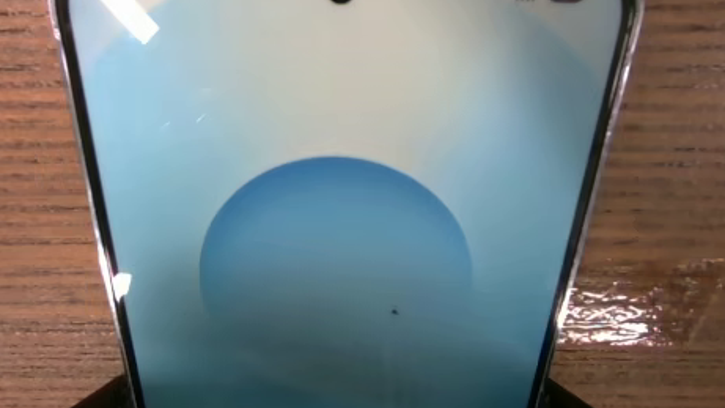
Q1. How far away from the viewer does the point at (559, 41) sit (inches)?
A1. 2.6

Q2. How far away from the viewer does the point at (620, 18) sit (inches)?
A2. 2.5

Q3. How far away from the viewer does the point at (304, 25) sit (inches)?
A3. 2.5

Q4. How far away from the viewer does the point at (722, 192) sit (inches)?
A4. 3.2

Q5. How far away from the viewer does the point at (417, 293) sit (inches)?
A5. 3.1

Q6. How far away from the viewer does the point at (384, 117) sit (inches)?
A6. 2.7

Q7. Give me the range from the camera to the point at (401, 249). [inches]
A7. 3.0

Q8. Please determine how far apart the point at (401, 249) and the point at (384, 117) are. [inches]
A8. 0.8

